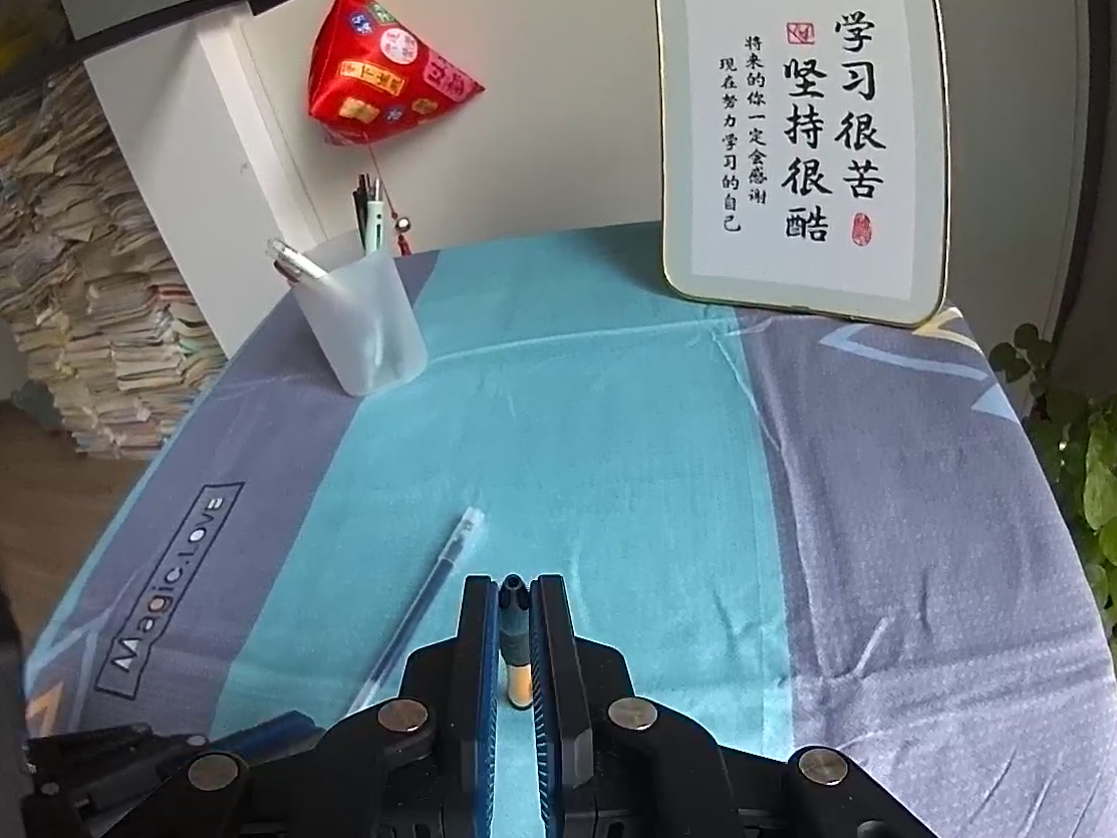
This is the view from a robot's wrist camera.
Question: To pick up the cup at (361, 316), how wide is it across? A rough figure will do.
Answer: 65 mm

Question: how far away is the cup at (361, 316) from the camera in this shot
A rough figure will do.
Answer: 380 mm

